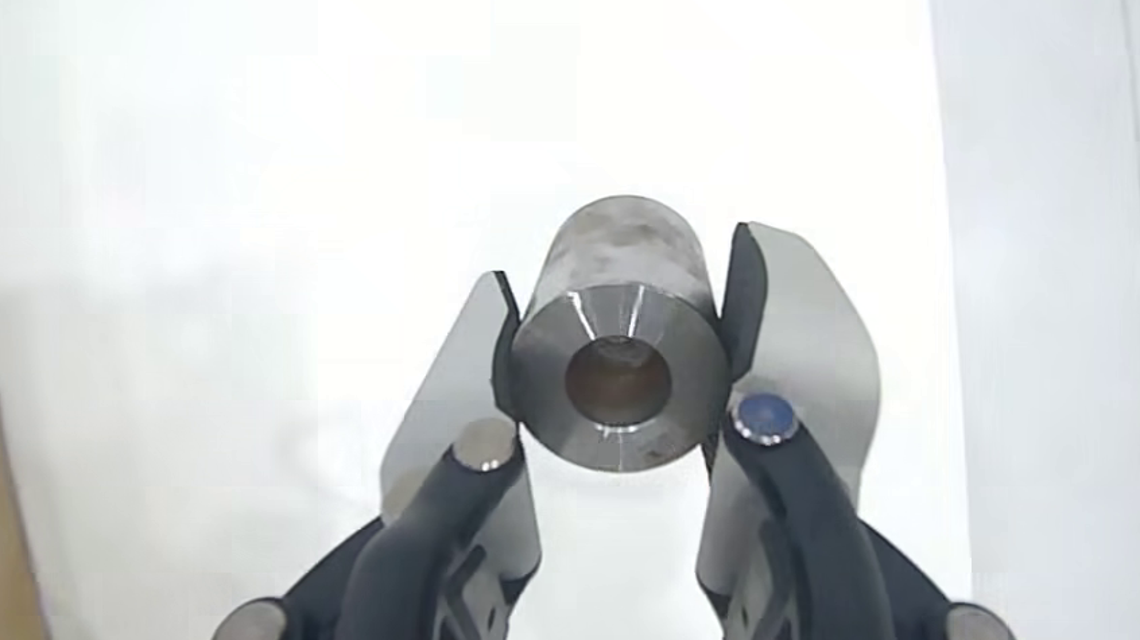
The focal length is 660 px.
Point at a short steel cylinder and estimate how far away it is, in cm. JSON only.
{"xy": [617, 359], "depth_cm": 10.8}
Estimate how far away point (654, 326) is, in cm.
10.3
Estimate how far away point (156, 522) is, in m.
0.263
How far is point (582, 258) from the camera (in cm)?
11.1
